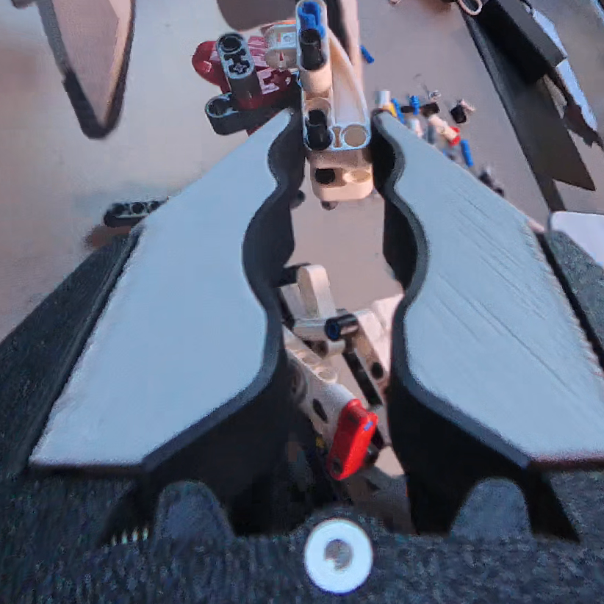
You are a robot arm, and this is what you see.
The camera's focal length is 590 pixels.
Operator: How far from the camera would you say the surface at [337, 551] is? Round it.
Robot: 6 cm, roughly.
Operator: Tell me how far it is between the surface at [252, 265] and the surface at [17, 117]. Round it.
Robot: I get 20 cm.
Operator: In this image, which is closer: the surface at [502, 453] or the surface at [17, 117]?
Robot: Pretty sure it's the surface at [502, 453].
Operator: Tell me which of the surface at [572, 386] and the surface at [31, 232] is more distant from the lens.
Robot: The surface at [31, 232] sits farther back.
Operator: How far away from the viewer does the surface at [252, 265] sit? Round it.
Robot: Approximately 9 cm.
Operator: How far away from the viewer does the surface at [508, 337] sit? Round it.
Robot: I'd say 8 cm.
